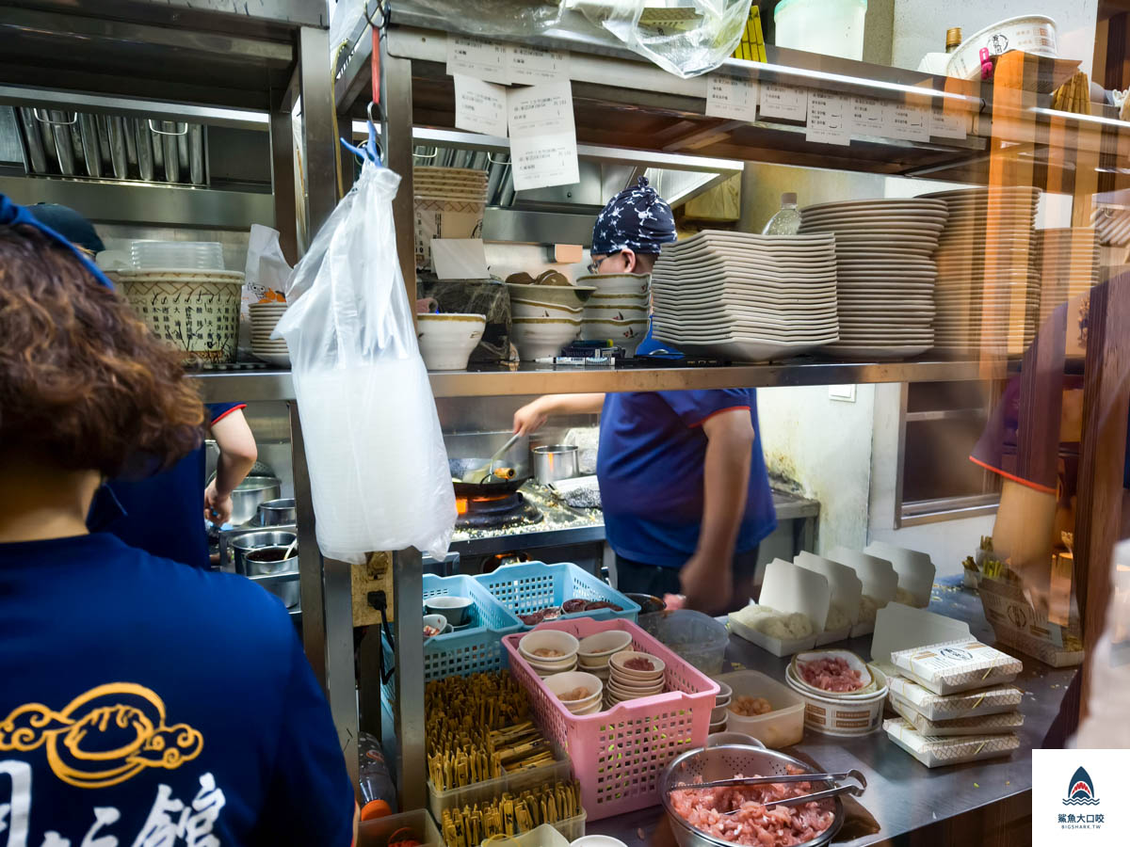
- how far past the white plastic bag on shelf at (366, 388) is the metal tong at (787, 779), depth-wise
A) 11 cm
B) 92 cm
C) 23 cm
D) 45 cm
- C
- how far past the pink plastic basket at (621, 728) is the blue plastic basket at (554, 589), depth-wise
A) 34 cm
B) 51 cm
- B
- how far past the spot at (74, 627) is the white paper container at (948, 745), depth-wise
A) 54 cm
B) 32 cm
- A
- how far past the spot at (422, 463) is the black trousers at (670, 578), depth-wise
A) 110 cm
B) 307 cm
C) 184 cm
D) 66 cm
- A
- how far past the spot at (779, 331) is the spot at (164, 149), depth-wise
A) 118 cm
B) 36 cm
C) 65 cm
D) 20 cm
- A
